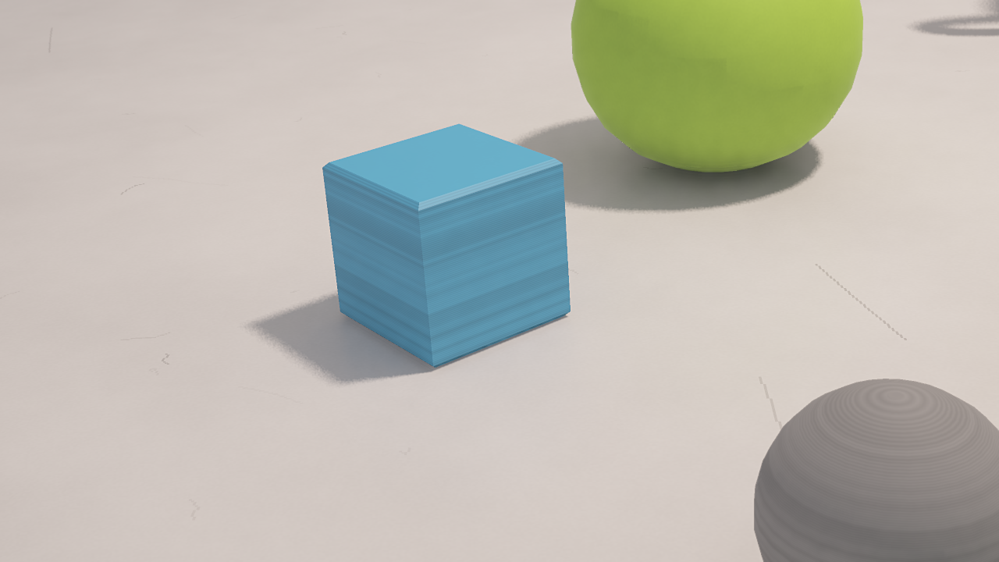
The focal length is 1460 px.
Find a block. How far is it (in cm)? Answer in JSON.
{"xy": [449, 241], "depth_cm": 31.9}
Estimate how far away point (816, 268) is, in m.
0.36
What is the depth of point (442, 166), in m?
0.33
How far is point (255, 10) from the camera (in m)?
0.66
